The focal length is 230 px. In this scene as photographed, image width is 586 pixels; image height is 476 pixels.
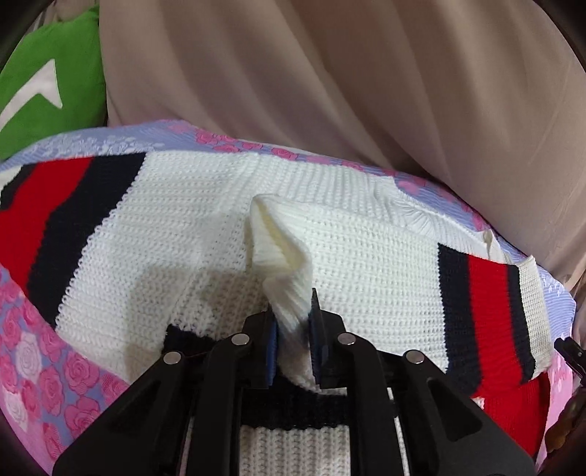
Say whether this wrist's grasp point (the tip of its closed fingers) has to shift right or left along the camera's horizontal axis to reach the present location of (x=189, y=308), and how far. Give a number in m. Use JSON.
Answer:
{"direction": "left", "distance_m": 0.054}

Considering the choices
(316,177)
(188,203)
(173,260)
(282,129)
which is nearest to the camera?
(173,260)

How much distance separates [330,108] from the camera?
209mm

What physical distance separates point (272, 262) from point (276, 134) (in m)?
0.188

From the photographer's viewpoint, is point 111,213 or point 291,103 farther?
point 291,103

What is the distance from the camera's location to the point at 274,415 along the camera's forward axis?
0.284 feet

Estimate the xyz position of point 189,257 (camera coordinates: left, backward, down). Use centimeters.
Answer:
(5.9, -12.0, 1.1)

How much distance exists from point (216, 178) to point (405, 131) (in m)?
0.197

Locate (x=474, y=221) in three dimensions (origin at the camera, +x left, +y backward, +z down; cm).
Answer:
(-25.9, -24.2, -2.5)

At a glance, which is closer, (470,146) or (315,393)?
(315,393)

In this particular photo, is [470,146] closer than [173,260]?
No

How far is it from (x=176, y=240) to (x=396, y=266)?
0.145 m

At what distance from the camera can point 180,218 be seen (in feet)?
0.429

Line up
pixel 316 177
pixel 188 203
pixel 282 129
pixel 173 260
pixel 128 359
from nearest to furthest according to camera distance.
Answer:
pixel 128 359 → pixel 173 260 → pixel 188 203 → pixel 316 177 → pixel 282 129

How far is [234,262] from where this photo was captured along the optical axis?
0.416ft

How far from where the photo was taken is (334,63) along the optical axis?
6.56 inches

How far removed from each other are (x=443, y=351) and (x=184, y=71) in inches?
14.19

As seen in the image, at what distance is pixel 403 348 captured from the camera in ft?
0.377

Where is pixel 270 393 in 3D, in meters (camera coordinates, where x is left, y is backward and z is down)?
(0.011, -0.092, 0.076)

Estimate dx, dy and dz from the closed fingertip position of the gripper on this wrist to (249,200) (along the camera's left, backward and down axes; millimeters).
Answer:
(29, -24, -62)

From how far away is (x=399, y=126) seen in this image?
0.654 ft

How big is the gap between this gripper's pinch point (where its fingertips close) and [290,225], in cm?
4.3

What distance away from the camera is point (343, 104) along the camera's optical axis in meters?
0.208

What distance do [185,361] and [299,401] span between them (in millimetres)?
63

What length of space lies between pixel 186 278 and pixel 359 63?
222mm

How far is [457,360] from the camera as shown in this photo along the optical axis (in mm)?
116

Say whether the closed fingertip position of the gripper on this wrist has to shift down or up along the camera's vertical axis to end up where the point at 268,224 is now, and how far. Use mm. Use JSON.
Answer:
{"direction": "up", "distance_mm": 43}
